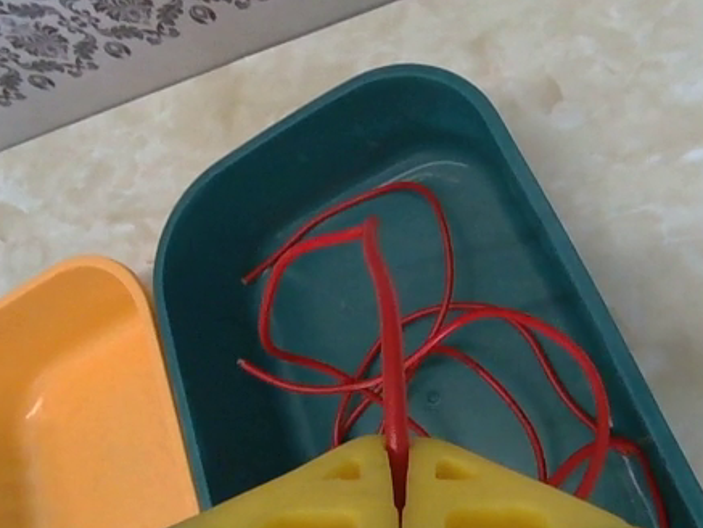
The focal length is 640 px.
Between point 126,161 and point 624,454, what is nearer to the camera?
point 624,454

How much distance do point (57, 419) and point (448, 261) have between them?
24.4 cm

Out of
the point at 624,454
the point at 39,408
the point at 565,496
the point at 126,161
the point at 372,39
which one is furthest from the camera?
the point at 126,161

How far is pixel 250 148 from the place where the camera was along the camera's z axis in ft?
0.901

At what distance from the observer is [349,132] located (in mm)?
282

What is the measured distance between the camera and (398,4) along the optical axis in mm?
341

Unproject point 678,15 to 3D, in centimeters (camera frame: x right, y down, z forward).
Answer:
(14.8, -11.3, 27.2)

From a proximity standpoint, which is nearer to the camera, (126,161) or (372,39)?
(372,39)

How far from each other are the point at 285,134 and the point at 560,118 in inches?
4.99

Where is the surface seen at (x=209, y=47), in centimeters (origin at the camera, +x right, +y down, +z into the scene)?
(-8.3, -12.7, 37.1)

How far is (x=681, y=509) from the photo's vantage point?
0.617ft

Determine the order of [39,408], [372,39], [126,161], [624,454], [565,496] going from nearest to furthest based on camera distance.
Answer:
[565,496] → [624,454] → [372,39] → [39,408] → [126,161]

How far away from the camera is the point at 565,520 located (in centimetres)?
6.8

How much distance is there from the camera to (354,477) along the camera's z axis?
0.269 ft

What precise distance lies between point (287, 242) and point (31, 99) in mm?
209

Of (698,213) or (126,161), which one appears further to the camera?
(126,161)

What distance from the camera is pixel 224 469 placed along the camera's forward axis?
0.258 metres

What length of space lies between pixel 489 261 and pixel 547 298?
0.103 ft

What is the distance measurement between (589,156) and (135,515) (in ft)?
0.934

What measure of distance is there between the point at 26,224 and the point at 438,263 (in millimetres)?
291

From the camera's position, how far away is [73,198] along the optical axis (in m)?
0.416

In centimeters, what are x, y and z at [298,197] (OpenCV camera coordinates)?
(-2.6, -3.3, 31.2)

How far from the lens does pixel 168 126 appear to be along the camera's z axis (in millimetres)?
394
